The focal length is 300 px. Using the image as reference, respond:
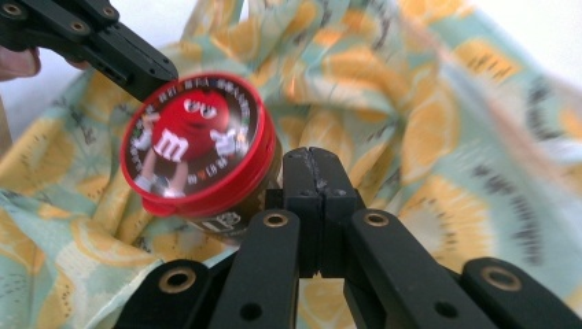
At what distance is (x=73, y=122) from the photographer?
17.2 centimetres

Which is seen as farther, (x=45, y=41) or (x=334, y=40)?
(x=334, y=40)

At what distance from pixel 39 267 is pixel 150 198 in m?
0.14

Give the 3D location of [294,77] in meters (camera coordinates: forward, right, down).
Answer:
(0.169, 0.002, -0.049)

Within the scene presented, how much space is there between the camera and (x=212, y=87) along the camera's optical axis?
0.12 meters

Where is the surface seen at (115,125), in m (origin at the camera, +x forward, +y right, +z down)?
(0.181, -0.107, -0.024)

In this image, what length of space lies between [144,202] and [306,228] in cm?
6.9

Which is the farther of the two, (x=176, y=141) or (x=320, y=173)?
(x=176, y=141)

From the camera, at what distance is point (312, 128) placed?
7.16 inches

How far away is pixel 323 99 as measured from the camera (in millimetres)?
156

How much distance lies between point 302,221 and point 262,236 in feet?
0.06

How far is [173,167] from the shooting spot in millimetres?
110

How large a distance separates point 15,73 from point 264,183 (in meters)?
0.13

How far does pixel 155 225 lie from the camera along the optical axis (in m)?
0.18

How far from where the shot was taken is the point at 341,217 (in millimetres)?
79

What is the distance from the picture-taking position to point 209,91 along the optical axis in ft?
0.41

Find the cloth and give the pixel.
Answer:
[481, 124]

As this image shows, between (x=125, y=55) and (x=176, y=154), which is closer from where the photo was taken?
(x=176, y=154)
